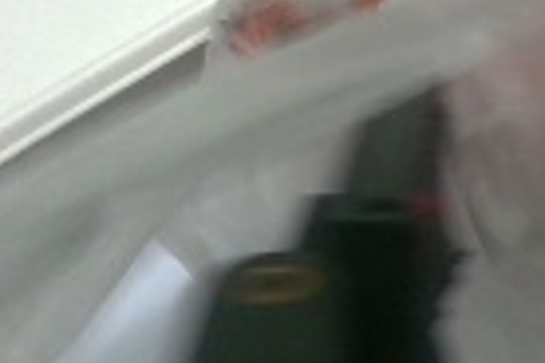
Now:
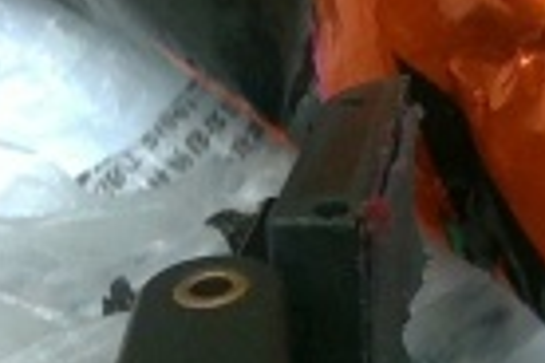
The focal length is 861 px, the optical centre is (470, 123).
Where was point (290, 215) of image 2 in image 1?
on the gripper
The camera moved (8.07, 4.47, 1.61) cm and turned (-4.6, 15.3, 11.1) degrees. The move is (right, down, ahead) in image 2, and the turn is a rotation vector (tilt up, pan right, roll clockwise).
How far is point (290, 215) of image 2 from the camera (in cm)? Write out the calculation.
Same point in image 1: it moves with the camera, so can't triangulate
Depth by eye ≈ 7.0 cm
